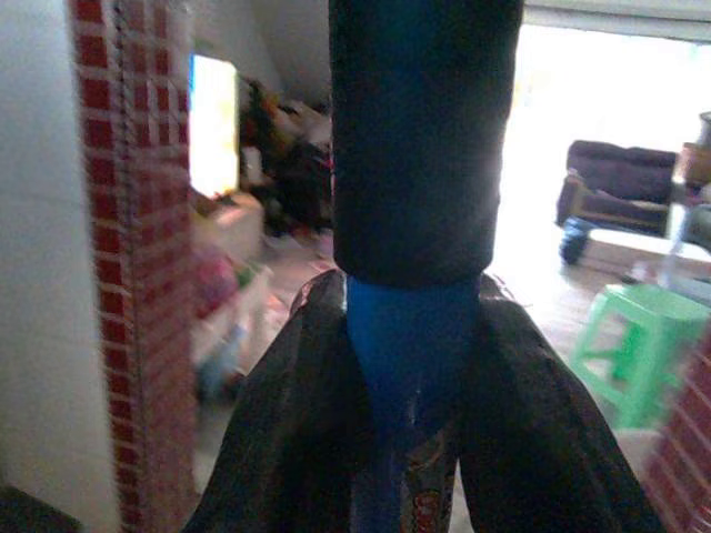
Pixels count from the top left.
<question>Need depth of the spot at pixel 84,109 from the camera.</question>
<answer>55.6 centimetres.</answer>
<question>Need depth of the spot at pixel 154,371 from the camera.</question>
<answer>74.5 centimetres.</answer>
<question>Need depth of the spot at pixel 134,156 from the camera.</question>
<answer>59.1 centimetres.</answer>
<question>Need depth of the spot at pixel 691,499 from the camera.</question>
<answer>67.3 centimetres.</answer>
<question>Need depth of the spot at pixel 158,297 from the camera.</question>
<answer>71.7 centimetres.</answer>
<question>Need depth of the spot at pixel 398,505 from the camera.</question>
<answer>7.5 centimetres.</answer>
